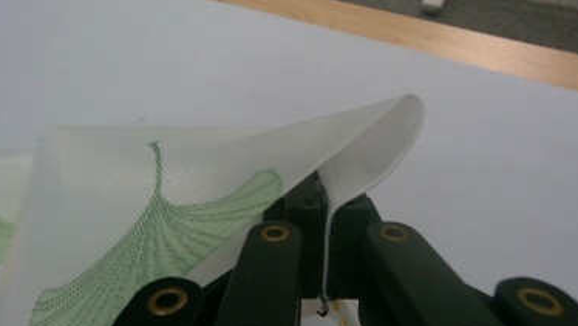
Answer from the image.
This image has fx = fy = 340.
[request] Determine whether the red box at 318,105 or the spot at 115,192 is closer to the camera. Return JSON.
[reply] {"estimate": null}
